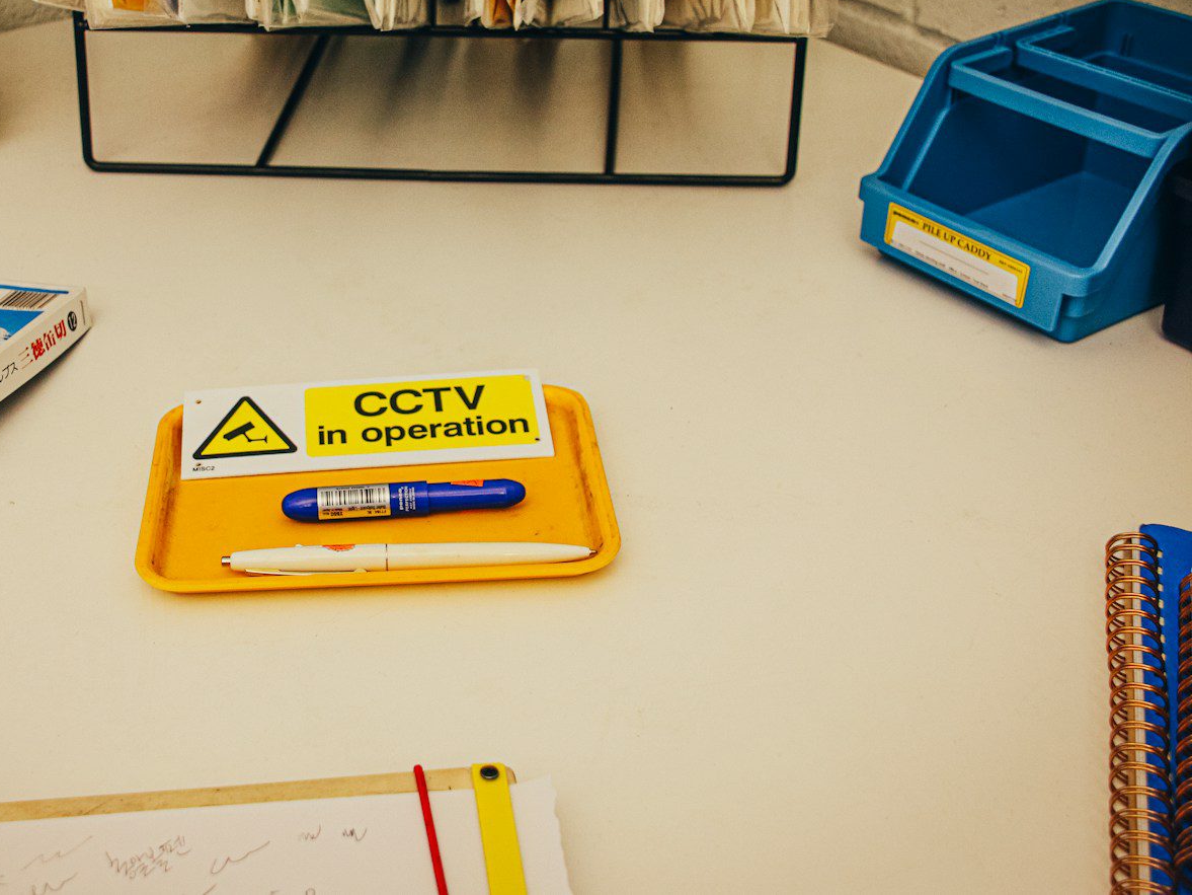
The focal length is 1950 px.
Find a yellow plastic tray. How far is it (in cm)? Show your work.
Position in the image: (260, 521)
Edge pixels: (141, 534), (611, 498)
Size in pixels = √((611 − 141)² + (534 − 498)²) = 471 px
Real size ≈ 17.7 cm
Depth = focal length × real size ÷ size in pixels = 1950 × 17.7 ÷ 471 = 73.3 cm
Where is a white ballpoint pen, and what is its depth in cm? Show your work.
Position in the image: (398, 554)
Edge pixels: (220, 562), (592, 551)
Size in pixels = √((592 − 220)² + (562 − 551)²) = 372 px
Real size ≈ 13.4 cm
Depth = focal length × real size ÷ size in pixels = 1950 × 13.4 ÷ 372 = 70.2 cm
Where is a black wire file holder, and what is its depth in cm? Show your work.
Position in the image: (438, 175)
Edge pixels: (81, 104), (800, 110)
Size in pixels = √((800 − 81)² + (110 − 104)²) = 719 px
Real size ≈ 36.5 cm
Depth = focal length × real size ÷ size in pixels = 1950 × 36.5 ÷ 719 = 99.0 cm
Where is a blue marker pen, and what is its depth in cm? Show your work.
Position in the image: (402, 498)
Edge pixels: (282, 508), (525, 492)
Size in pixels = √((525 − 282)² + (508 − 492)²) = 244 px
Real size ≈ 9.1 cm
Depth = focal length × real size ÷ size in pixels = 1950 × 9.1 ÷ 244 = 72.7 cm
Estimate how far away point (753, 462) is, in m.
0.757
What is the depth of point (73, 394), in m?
0.811
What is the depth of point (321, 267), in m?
0.900
